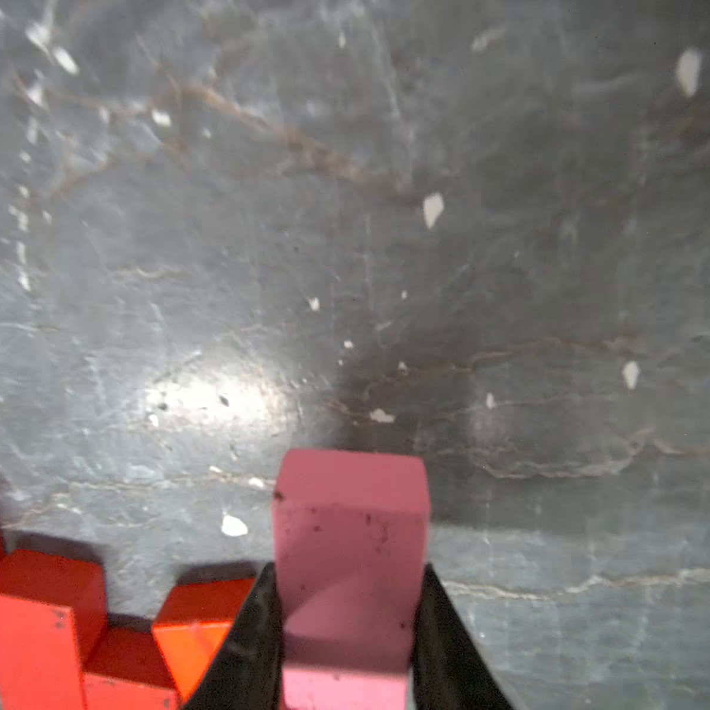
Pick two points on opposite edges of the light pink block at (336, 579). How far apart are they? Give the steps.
Actual size ≈ 3.0 cm
Endpoints: (277, 579), (423, 579)
Size in pixels = 423 - 277 = 146 px
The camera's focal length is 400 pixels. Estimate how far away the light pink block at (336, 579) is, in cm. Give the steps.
Depth = focal length * actual size / size in pixels = 400 * 3.0 / 146 = 8.2 cm
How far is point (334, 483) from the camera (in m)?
0.08
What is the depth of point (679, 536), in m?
0.11
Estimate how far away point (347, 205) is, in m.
0.09
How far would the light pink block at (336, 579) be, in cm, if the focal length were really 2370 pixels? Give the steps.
Depth = focal length * actual size / size in pixels = 2370 * 3.0 / 146 = 48.7 cm
